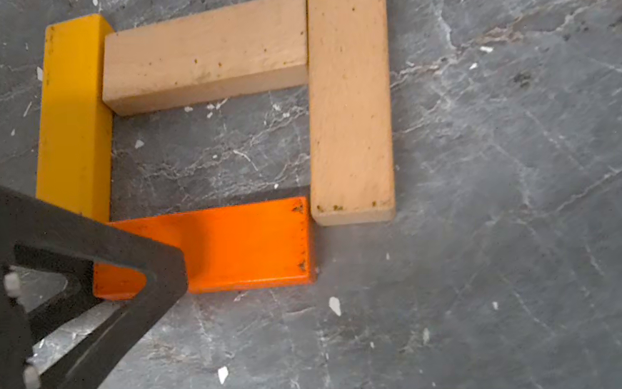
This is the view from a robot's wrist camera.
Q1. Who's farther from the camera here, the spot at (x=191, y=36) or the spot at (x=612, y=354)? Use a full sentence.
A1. Seen from the camera, of the spot at (x=191, y=36) and the spot at (x=612, y=354) the further one is the spot at (x=191, y=36).

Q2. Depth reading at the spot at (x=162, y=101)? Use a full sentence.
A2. By my estimate, the spot at (x=162, y=101) is 0.211 m from the camera.

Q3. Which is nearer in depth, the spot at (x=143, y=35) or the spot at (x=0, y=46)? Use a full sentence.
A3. Between the spot at (x=143, y=35) and the spot at (x=0, y=46), the one that comes first in depth is the spot at (x=143, y=35).

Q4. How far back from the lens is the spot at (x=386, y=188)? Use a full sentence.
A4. The camera sees the spot at (x=386, y=188) at a depth of 0.173 m.

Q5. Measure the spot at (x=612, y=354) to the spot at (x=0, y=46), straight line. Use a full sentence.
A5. A straight line from the spot at (x=612, y=354) to the spot at (x=0, y=46) would be 0.299 m long.

